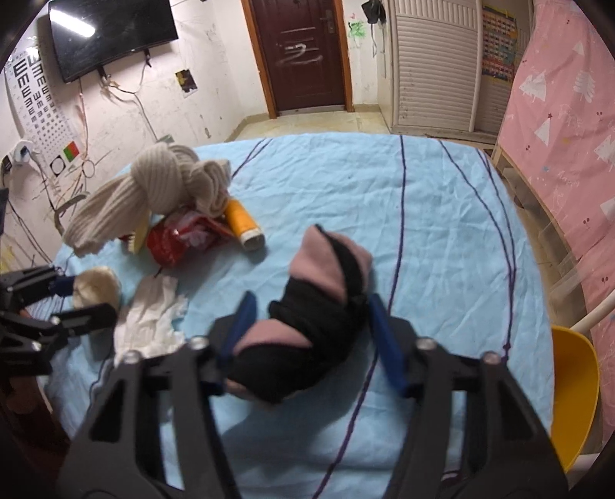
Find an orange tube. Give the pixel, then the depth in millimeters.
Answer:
[242,225], 161 millimeters

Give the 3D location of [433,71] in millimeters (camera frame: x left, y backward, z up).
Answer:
(-913, -1256, 1281)

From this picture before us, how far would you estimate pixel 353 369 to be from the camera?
0.103m

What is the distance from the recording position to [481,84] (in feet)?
4.017

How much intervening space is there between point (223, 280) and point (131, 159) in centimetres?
130.7

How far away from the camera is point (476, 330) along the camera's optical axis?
0.103 m

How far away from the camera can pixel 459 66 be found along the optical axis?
3.775ft

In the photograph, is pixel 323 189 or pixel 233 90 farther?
pixel 233 90

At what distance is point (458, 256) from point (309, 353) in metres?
0.113

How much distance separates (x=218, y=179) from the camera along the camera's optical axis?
0.526 ft

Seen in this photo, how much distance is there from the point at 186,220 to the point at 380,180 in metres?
0.155

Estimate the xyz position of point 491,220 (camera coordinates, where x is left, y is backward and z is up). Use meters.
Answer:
(-0.139, -0.145, 0.016)

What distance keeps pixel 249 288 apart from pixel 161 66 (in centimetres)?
173.2

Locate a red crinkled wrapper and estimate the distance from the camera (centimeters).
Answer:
(177, 238), 14.2 centimeters

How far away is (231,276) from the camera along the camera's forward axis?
15.1 cm

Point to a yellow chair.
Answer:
(576, 384)

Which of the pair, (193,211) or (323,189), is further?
(323,189)

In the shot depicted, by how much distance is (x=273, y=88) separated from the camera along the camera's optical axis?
208.8 centimetres

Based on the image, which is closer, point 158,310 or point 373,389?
point 373,389

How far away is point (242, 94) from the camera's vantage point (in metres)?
2.114
